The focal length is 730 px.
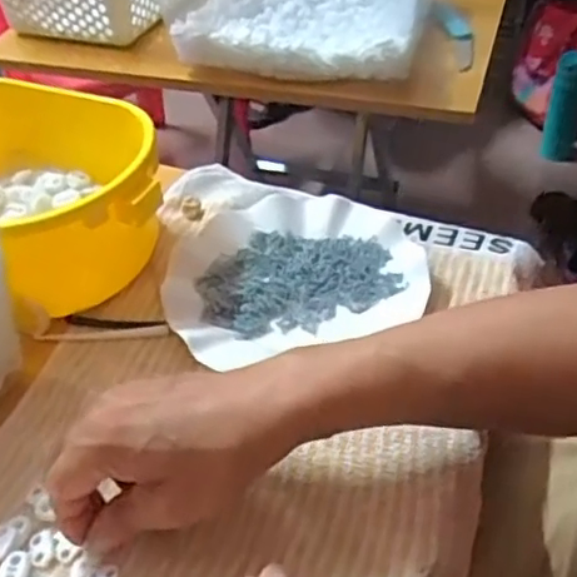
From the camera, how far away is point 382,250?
1.785 ft

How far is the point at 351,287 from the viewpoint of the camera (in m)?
0.530

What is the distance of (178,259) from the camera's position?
539mm

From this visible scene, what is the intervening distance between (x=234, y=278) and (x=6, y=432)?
0.606ft

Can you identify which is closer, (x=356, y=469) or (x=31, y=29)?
(x=356, y=469)

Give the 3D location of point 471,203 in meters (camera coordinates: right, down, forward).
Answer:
(0.420, -0.196, 1.677)

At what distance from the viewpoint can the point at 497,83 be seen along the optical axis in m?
1.625

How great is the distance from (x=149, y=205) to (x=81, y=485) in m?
0.201

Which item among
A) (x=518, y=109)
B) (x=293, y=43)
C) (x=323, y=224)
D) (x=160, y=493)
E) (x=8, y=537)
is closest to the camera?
(x=160, y=493)

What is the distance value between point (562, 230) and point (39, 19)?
101.9cm

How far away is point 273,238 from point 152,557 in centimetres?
25.6

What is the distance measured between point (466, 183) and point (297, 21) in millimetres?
871

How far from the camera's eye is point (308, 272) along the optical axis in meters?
0.539

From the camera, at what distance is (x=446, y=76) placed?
0.817 metres

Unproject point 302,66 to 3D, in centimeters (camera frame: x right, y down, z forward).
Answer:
(1.5, -24.0, 78.8)

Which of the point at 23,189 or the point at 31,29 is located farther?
the point at 31,29

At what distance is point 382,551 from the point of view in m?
0.389

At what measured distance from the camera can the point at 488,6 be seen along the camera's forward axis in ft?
3.200

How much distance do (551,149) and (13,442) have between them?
1414 millimetres

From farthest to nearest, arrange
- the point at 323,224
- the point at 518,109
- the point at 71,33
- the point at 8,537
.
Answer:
the point at 518,109
the point at 71,33
the point at 323,224
the point at 8,537

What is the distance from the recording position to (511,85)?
1625mm

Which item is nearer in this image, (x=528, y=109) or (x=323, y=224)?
(x=323, y=224)

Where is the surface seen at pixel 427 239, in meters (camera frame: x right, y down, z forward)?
(0.110, -0.039, 0.579)
